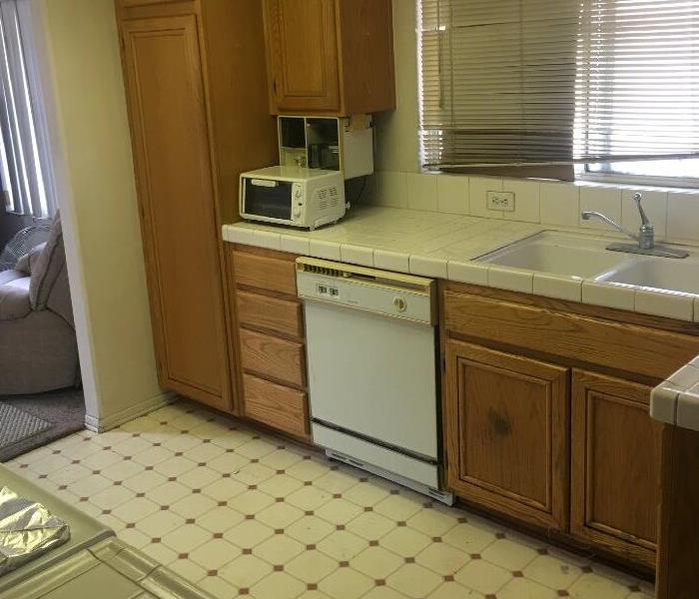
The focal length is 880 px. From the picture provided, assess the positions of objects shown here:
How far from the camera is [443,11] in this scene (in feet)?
11.1

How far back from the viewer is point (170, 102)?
3.59 metres

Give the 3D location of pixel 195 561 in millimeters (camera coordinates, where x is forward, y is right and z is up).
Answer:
(2916, -512, -869)

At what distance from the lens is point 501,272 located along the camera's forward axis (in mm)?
2695

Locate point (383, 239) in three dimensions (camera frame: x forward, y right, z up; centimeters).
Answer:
(319, 12, 22)

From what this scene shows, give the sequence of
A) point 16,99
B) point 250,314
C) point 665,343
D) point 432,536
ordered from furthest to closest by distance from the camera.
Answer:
point 16,99 > point 250,314 > point 432,536 > point 665,343

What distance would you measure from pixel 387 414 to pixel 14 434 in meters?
1.81

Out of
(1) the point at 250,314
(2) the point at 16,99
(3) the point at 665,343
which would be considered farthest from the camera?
(2) the point at 16,99

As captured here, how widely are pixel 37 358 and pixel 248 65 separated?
181cm

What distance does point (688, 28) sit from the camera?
2818 mm

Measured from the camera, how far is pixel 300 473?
136 inches

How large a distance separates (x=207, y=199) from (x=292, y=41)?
2.33 feet

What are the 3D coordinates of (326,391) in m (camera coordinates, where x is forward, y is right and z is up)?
(3.38, -0.09, -0.35)

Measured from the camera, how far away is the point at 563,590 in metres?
2.67

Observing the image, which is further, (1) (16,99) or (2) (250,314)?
(1) (16,99)

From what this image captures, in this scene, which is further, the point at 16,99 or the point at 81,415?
the point at 16,99

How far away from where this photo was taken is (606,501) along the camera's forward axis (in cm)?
264

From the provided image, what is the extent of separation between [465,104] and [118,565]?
2.54 metres

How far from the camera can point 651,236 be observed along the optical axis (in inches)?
113

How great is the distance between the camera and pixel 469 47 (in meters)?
3.38

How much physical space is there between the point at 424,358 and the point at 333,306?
1.44 ft

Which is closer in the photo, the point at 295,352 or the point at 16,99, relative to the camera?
the point at 295,352

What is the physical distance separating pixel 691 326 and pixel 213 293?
201cm
